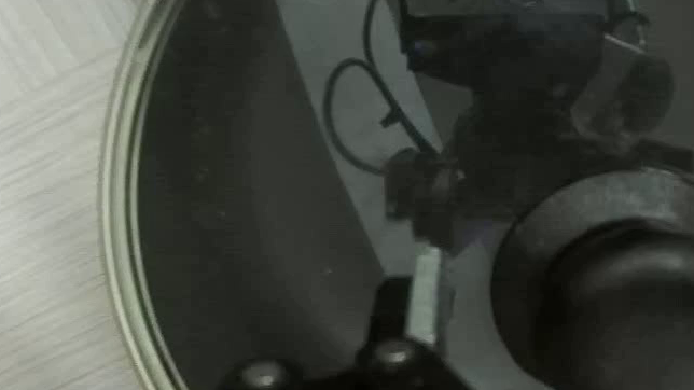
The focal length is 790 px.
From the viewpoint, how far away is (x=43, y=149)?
12.37 inches

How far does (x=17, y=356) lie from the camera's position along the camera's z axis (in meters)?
0.345

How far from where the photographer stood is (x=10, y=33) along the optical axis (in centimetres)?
30.1

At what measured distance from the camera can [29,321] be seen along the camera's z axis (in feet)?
1.113

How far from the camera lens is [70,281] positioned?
0.332m

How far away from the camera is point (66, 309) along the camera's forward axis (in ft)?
1.102

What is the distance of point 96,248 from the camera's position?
1.069ft
